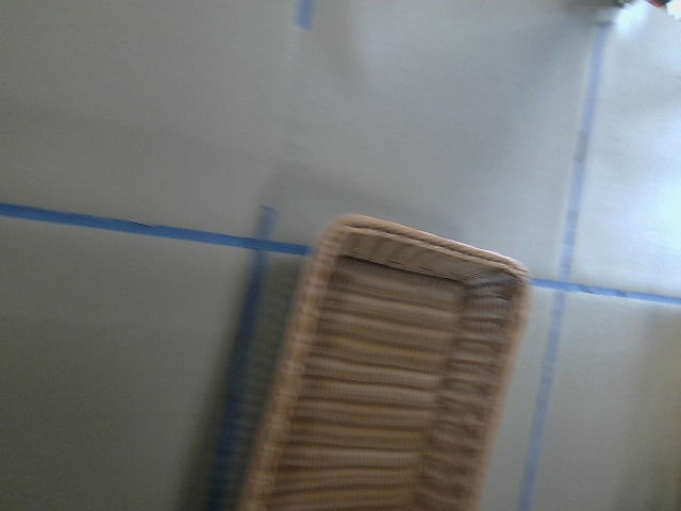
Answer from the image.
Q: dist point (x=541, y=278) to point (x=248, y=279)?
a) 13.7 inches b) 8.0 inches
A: a
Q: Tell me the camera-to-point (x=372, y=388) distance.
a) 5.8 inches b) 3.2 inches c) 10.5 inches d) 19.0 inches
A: d
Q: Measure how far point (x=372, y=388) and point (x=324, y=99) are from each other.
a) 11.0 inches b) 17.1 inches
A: a
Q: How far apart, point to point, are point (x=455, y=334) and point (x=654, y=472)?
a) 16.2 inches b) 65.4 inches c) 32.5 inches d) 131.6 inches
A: a
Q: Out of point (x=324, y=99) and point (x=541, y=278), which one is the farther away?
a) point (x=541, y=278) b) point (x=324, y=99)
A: a
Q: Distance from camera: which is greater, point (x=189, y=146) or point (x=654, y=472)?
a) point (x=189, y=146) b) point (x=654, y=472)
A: b
